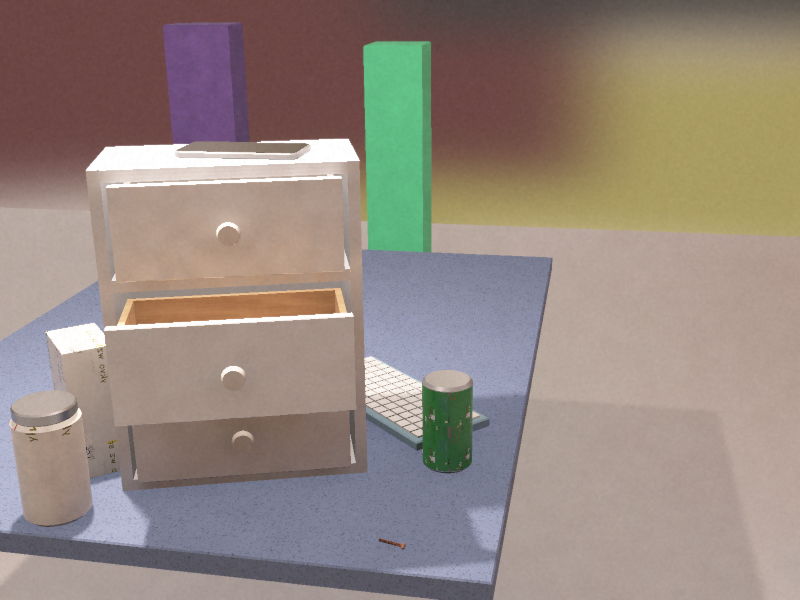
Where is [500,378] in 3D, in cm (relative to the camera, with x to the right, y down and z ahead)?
(16.1, 12.6, 157.5)

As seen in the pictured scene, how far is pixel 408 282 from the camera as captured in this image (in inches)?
81.25

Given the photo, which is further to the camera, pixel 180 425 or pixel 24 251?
pixel 24 251

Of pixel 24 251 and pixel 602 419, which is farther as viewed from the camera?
pixel 24 251

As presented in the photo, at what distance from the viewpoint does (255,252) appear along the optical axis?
116.1cm

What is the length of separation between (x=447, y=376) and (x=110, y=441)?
0.45 meters

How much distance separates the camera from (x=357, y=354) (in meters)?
1.23

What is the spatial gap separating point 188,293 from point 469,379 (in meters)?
0.40

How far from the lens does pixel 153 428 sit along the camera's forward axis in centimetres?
121.4

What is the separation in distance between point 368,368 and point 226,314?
0.40 m

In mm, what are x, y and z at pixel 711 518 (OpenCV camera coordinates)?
(849, 595, 2673)

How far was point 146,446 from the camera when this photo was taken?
4.004 feet

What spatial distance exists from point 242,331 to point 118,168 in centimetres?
24.6

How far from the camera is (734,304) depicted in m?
4.35

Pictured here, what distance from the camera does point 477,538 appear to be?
1.13 meters

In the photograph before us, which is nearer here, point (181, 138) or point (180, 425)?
point (180, 425)

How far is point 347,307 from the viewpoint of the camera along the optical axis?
127.8cm
